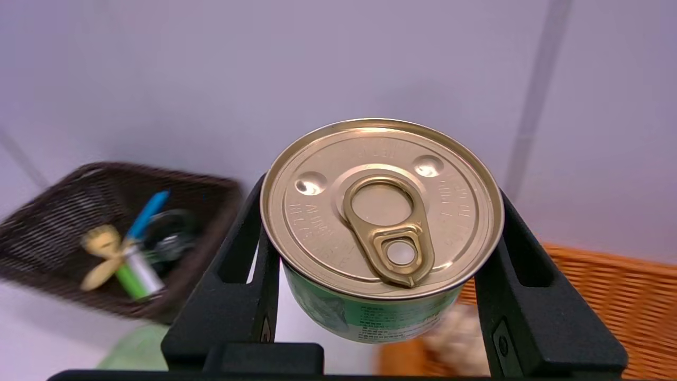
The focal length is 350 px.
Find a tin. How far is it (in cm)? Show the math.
Pixel: (382, 201)
Endpoints: (284, 151), (460, 289)
Apparent size = √((460 − 284)² + (289 − 151)²) = 224 px
Actual size ≈ 6.9 cm
Distance from the camera = focal length × actual size ÷ apparent size = 350 × 6.9 ÷ 224 = 10.8 cm
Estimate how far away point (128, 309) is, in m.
0.33
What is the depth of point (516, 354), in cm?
8.0
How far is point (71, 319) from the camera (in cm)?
42.8
